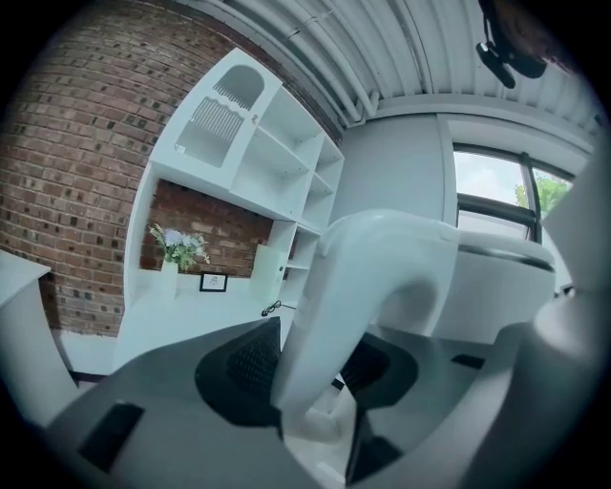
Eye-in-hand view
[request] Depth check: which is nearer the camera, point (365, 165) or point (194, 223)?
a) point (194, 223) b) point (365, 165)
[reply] a
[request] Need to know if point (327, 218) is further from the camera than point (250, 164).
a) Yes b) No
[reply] a
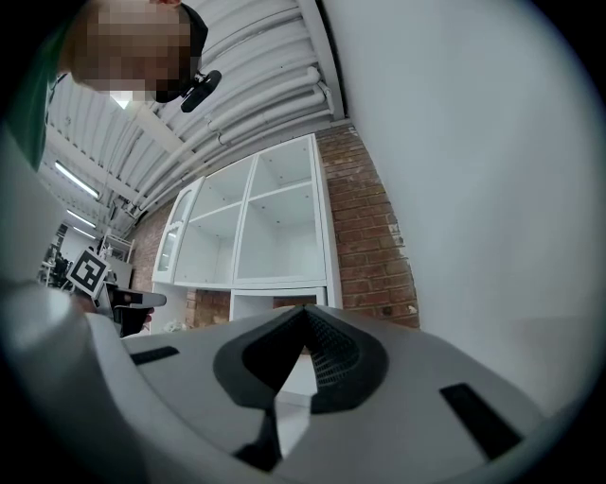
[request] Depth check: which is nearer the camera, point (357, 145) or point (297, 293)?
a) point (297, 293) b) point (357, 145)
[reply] a
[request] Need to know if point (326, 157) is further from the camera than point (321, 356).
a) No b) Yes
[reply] b
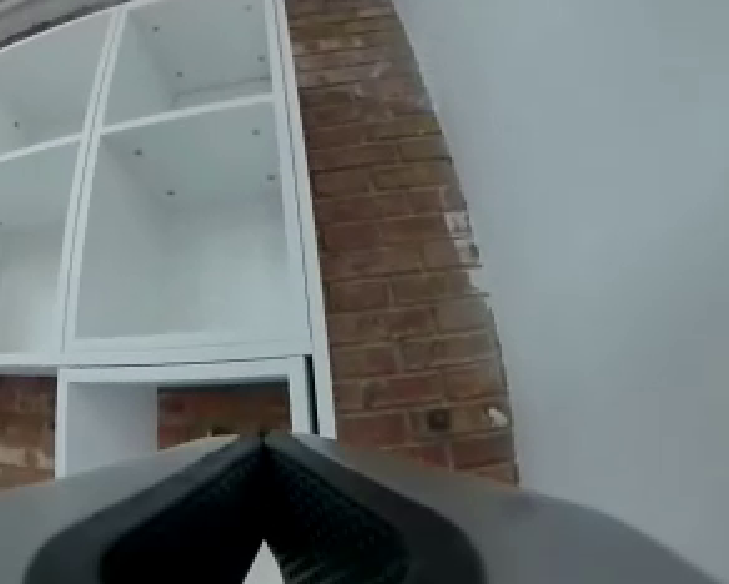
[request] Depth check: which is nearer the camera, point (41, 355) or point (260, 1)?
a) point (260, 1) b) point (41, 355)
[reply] b
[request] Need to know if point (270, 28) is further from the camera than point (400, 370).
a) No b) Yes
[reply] a
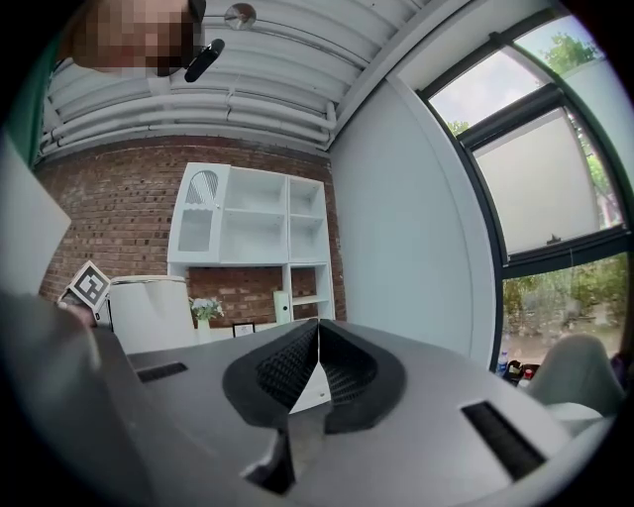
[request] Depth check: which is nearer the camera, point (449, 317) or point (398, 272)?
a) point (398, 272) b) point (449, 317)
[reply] b
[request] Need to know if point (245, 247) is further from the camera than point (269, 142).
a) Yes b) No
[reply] b
